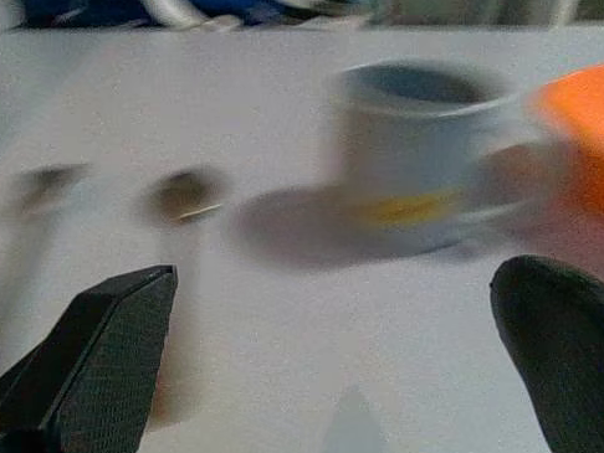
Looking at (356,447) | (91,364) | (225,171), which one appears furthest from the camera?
(225,171)

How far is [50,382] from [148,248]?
8.21 inches

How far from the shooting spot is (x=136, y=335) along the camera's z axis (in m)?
0.08

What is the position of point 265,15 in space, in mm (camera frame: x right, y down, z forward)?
(-60, -346, 833)

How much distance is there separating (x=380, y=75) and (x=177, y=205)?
0.14 metres

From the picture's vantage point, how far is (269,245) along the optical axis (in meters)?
0.27

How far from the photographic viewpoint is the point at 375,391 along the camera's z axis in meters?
0.19

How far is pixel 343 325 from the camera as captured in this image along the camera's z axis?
22.3 cm

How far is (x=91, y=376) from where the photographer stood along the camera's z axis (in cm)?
6.8

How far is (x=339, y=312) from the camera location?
0.754ft

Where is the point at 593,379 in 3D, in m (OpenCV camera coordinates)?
(0.042, 0.022, 0.073)

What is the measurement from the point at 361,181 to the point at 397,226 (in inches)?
1.17

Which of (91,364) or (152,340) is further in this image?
(152,340)

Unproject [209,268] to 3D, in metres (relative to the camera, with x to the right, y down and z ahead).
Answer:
(-0.046, 0.021, 0.254)

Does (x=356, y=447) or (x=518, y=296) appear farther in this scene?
(x=356, y=447)

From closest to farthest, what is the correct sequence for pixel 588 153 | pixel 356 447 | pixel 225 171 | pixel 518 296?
pixel 518 296 < pixel 356 447 < pixel 588 153 < pixel 225 171

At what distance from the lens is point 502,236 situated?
0.28 metres

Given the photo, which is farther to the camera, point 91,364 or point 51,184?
point 51,184

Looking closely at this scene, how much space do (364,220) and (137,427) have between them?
0.18 metres

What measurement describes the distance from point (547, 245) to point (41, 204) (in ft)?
0.93

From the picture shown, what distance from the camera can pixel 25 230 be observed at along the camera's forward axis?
27.8cm

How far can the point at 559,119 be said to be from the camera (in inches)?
10.83

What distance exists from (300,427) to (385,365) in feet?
0.15
